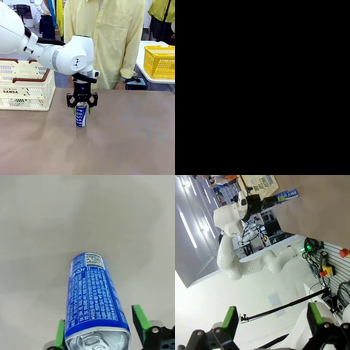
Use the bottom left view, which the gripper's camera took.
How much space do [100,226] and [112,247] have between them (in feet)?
0.12

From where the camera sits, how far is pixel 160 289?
25.3cm

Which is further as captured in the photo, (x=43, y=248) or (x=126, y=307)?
(x=126, y=307)

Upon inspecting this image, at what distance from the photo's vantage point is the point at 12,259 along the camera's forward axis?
0.22 metres

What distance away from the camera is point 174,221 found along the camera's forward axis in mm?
201

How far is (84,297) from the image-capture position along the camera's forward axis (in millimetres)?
125

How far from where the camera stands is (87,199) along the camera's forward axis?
7.44 inches

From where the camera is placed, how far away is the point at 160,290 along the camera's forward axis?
0.25 m

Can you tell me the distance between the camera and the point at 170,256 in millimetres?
226

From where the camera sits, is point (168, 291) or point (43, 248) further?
point (168, 291)

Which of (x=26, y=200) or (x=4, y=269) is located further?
(x=4, y=269)

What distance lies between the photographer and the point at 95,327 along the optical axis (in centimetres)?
9.5

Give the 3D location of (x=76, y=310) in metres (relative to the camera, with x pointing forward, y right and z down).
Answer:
(0.115, -0.009, 0.036)

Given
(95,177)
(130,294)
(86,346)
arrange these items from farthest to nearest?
1. (130,294)
2. (95,177)
3. (86,346)

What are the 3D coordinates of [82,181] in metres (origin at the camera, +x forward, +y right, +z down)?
(0.178, -0.007, -0.101)

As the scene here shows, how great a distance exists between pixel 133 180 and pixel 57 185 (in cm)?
9.7

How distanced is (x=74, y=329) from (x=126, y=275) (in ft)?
0.52

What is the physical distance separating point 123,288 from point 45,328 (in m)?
0.17

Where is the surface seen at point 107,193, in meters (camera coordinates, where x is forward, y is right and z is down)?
(0.186, 0.025, -0.088)

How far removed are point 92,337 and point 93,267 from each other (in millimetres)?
87

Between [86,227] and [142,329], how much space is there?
0.479 feet

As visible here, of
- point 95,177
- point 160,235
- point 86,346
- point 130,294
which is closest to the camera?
point 86,346

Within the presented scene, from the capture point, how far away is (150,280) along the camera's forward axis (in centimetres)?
24.4
